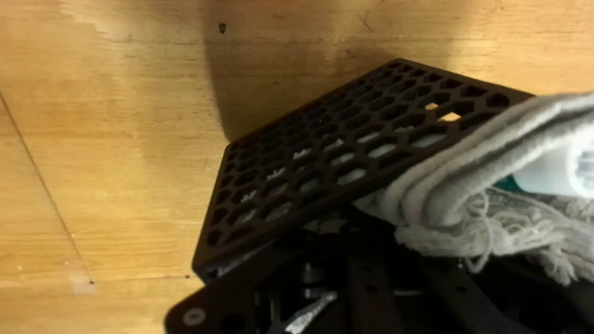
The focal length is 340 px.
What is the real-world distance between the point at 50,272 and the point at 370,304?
34.2 centimetres

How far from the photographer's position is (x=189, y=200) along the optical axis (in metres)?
0.281

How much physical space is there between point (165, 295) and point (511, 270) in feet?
1.075

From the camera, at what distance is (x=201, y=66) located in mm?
221

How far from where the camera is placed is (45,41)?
0.204 meters

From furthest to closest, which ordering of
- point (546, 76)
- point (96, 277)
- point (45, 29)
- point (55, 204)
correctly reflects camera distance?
1. point (96, 277)
2. point (55, 204)
3. point (546, 76)
4. point (45, 29)

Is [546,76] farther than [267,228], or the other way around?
[546,76]

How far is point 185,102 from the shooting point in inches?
9.20

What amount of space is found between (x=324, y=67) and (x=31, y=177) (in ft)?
0.758

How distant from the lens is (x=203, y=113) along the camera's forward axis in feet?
0.786

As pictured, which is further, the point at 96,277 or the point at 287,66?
the point at 96,277

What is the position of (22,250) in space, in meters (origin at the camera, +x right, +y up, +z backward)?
(-0.239, -0.071, -0.294)

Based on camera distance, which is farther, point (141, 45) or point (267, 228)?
point (141, 45)

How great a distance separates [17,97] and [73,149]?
4.5 cm

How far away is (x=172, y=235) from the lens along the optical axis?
11.82 inches

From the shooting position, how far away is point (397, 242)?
0.367 feet

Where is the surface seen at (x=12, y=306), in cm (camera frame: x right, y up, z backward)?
(-27.9, -13.5, -33.3)

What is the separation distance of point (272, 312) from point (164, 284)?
266 millimetres

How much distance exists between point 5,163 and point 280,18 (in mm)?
223

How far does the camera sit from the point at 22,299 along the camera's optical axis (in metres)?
0.329

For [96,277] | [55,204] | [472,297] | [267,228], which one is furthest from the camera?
[96,277]

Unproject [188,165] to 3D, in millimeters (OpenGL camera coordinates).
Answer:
(-85, 3, -262)

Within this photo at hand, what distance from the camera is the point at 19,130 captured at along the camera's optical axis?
0.767ft
